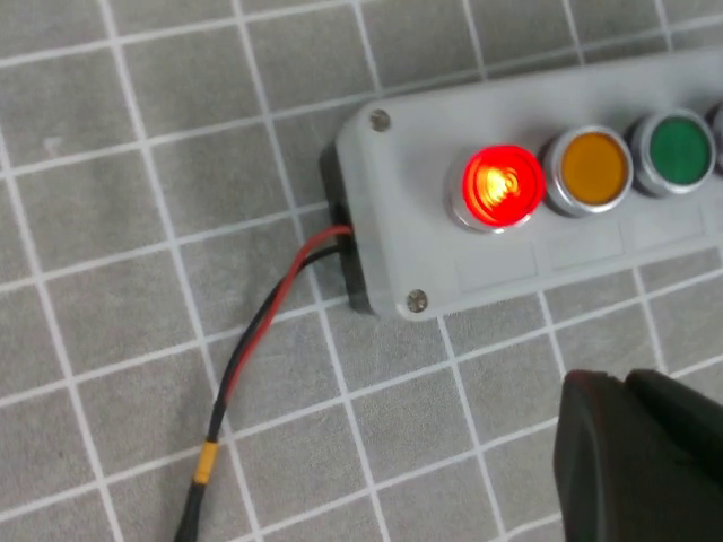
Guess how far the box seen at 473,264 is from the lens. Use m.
0.22
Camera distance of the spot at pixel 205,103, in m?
0.27
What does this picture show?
A grey control box with a row of coloured buttons, one of them lit red, sits on a grey surface marked with a white grid, with red and black wires coming out of its end and a dark gripper part at the lower right.
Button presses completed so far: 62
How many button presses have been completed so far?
62 button presses have been completed so far.
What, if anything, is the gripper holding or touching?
The gripper doesn't appear to be holding or touching anything.
